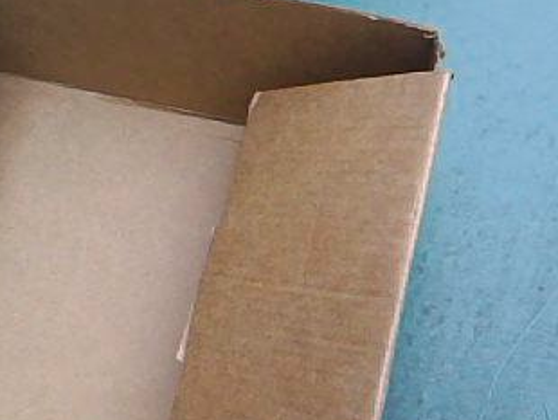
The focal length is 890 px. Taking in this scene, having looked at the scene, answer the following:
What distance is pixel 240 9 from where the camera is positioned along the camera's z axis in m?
0.348

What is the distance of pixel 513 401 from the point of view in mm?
386

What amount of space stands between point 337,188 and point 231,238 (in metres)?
0.057

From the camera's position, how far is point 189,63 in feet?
1.303

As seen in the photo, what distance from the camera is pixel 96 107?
446 millimetres

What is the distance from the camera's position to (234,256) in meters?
0.361

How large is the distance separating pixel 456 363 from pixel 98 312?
0.543 feet

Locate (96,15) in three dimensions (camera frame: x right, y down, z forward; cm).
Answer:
(-7.7, -8.2, 37.9)

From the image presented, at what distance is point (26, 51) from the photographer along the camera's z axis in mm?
427

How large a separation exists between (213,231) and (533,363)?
15.8 cm

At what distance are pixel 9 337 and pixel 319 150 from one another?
0.176m

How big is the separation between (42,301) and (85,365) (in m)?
0.037

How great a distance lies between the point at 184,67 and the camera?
402 mm

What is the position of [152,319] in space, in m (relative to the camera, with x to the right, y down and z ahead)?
(-0.059, 0.051, 0.412)

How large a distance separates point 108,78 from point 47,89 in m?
0.039

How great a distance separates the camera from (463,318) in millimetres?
399

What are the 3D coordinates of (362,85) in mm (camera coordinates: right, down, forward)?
(32, -48, 343)

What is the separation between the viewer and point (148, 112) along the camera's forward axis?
0.442 meters
